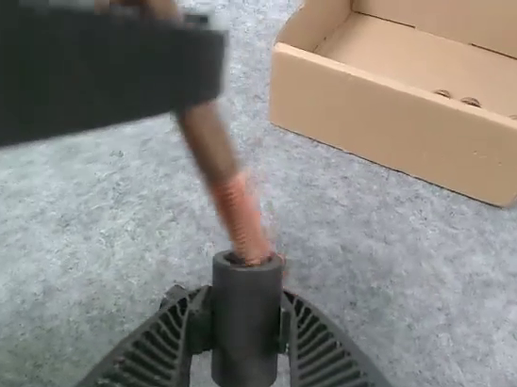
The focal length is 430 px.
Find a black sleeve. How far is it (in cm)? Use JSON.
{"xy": [243, 321], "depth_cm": 11.5}
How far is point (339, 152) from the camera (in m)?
0.321
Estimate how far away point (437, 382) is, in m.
0.233
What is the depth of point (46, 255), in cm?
26.6
